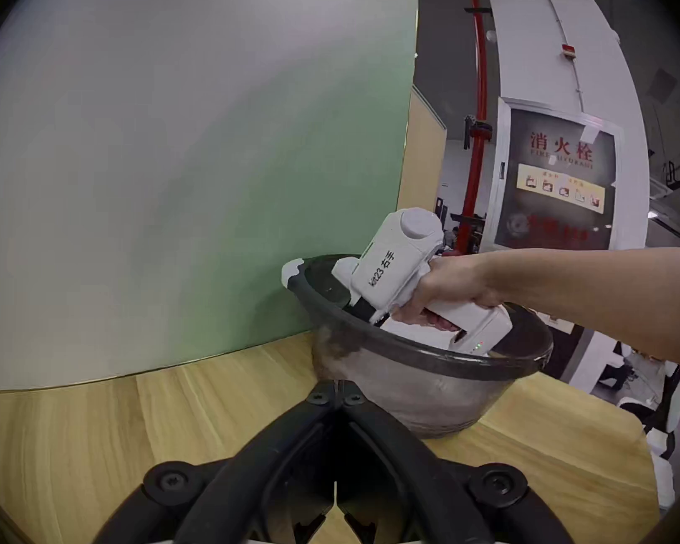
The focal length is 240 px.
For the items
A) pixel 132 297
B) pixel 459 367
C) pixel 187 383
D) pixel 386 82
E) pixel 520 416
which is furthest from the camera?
pixel 386 82

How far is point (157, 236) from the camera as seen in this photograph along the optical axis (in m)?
0.216

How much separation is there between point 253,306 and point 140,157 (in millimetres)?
251

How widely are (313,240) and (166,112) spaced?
11.05 inches

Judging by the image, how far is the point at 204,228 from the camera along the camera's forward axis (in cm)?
25.5

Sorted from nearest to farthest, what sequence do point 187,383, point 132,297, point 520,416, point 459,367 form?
point 459,367 < point 132,297 < point 187,383 < point 520,416

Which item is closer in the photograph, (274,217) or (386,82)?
(274,217)

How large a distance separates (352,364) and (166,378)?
24.6 centimetres

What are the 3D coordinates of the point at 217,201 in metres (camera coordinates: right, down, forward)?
(-0.149, -0.087, 0.257)

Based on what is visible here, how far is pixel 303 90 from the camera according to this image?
0.281m

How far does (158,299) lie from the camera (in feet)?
0.764

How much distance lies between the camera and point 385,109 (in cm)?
39.9

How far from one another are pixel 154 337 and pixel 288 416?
0.900 ft

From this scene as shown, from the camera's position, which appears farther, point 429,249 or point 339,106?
point 339,106

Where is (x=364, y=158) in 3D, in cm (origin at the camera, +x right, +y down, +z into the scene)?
(4.5, -20.7, 40.0)

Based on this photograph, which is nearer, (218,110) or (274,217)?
(218,110)

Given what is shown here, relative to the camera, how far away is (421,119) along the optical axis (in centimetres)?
48.8

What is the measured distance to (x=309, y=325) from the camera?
42.5 centimetres

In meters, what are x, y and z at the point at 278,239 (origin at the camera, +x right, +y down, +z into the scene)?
(-0.088, -0.047, 0.333)

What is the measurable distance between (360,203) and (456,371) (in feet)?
1.098

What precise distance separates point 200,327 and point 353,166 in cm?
35.2

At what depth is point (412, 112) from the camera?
0.457m

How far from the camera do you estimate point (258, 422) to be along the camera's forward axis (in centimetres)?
22.8
